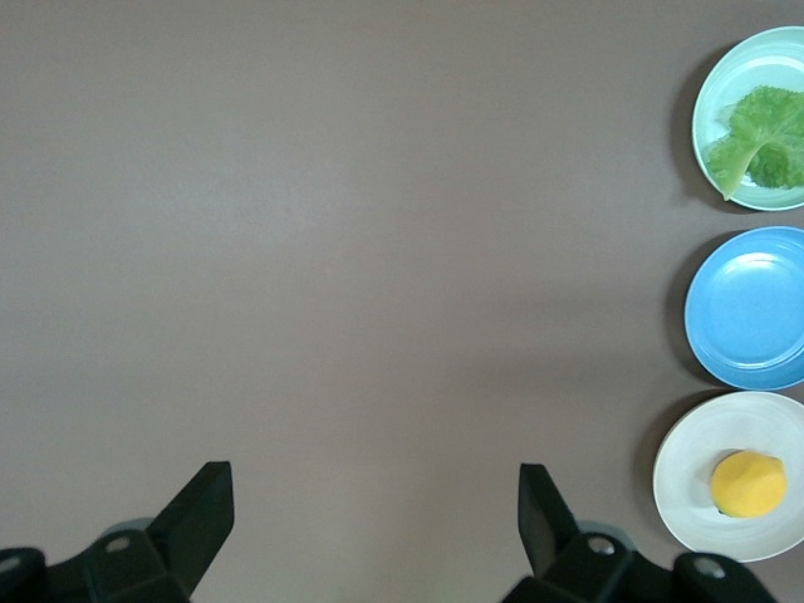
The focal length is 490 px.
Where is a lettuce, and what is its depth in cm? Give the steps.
Pixel: (760, 124)
Edges: (754, 89), (754, 182)
Size in pixels = 182 - 89 = 93 px
Physical size ≈ 10.5 cm
Distance from the camera = focal length * physical size / size in pixels = 490 * 10.5 / 93 = 55.3 cm
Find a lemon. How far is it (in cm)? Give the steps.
Pixel: (748, 484)
Edges: (748, 451), (748, 518)
Size in pixels = 518 - 451 = 67 px
Physical size ≈ 7.8 cm
Distance from the camera = focal length * physical size / size in pixels = 490 * 7.8 / 67 = 57.0 cm
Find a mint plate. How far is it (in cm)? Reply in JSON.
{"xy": [722, 88], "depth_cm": 55.5}
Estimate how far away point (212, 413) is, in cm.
62.0
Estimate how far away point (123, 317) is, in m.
0.605
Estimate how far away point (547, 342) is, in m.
0.604
